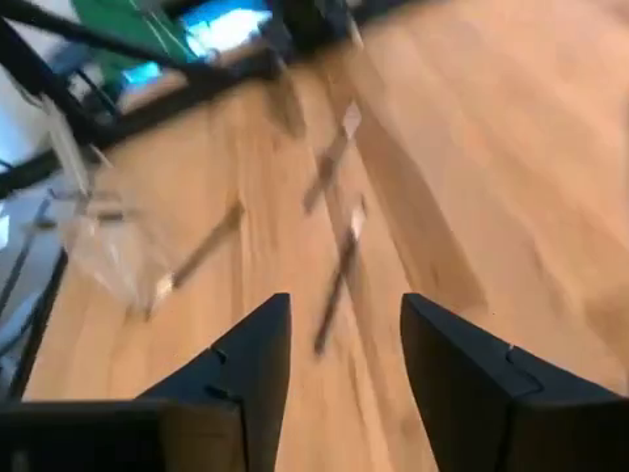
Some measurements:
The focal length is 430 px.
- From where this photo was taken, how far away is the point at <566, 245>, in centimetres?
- 27.6 cm
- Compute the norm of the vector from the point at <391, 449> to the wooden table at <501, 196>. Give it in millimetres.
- 198 mm
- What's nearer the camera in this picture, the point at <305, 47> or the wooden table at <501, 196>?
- The wooden table at <501, 196>
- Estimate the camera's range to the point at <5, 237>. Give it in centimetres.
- 246.6 cm
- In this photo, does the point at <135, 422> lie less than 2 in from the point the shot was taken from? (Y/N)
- Y
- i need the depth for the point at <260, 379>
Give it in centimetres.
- 6.7 cm
